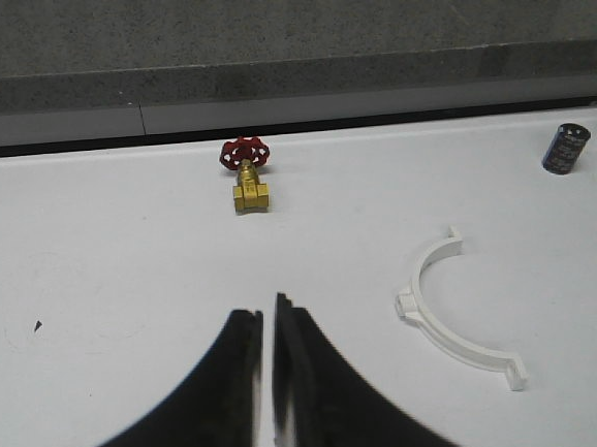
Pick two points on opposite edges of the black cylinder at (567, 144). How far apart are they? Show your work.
True size ≈ 5.2 cm
Edges: (553, 173), (577, 125)
Size in the image = √((577 - 553)² + (173 - 125)²) = 54 px
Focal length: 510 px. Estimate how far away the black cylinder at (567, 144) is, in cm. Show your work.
Depth = focal length × true size / size in the image = 510 × 5.2 / 54 = 49.1 cm
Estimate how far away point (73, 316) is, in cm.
42.0
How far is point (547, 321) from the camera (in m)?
0.411
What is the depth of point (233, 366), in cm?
8.7
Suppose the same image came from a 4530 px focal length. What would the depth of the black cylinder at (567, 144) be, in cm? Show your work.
Depth = focal length × true size / size in the image = 4530 × 5.2 / 54 = 436.2 cm
